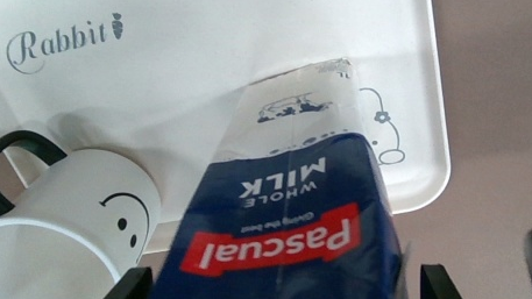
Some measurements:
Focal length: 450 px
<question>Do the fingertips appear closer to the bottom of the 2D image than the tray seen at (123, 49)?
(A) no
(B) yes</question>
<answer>(B) yes</answer>
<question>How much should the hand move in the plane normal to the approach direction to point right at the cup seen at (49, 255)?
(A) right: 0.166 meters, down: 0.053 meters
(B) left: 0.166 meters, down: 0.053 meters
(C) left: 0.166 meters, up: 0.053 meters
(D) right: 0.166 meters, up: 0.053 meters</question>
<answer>(B) left: 0.166 meters, down: 0.053 meters</answer>
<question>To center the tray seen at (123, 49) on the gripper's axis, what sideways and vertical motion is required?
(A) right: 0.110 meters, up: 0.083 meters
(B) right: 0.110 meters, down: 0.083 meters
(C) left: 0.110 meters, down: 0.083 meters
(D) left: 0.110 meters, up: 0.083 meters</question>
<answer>(D) left: 0.110 meters, up: 0.083 meters</answer>
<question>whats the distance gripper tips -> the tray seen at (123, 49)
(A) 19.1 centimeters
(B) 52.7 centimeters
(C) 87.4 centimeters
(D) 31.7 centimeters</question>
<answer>(A) 19.1 centimeters</answer>
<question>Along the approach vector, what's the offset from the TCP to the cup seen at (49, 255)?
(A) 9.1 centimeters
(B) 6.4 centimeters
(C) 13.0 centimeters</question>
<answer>(C) 13.0 centimeters</answer>
